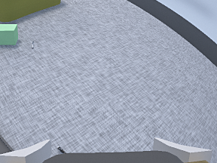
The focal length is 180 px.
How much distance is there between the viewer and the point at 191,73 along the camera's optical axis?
0.488 m

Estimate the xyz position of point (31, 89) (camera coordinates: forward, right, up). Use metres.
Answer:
(0.295, -0.135, -0.011)

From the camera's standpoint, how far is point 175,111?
1.178 feet

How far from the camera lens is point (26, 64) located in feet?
1.091

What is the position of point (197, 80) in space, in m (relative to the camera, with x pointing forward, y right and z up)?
(0.475, 0.258, 0.013)

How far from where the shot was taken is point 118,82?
365 mm

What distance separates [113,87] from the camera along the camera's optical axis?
35.0 centimetres

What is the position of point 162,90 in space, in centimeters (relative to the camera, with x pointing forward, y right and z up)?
(39.1, 12.2, -1.6)

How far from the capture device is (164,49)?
0.530 metres

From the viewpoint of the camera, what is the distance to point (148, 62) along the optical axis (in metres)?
0.450

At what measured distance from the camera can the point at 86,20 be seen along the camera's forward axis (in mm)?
518

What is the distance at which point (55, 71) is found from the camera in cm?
33.9
